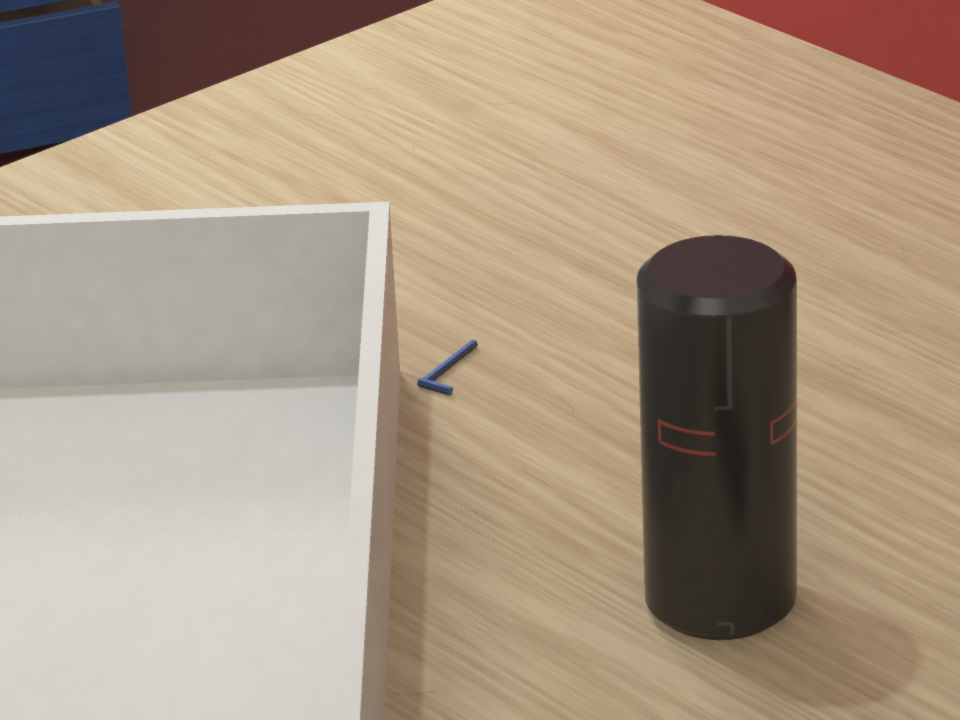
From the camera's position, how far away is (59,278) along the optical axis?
1349mm

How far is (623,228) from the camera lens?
4.841ft

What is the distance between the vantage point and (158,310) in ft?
4.448

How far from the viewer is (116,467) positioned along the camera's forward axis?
4.319 ft

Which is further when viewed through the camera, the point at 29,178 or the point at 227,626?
the point at 29,178

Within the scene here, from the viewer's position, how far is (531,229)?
1479 millimetres

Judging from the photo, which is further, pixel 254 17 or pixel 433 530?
pixel 254 17

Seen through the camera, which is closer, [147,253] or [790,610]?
[790,610]

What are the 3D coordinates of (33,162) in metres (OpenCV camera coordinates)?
(-0.199, -0.088, 1.557)

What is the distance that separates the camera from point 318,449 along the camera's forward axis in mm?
1321

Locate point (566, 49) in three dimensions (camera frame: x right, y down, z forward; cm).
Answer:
(4.1, -14.6, 163.8)

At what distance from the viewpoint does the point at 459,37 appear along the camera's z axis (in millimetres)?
1655

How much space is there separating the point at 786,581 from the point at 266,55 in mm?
2103

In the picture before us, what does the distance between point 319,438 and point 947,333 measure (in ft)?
0.840

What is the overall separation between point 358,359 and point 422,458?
6.6 cm

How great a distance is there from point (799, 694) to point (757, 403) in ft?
0.331

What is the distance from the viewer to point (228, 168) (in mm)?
1543
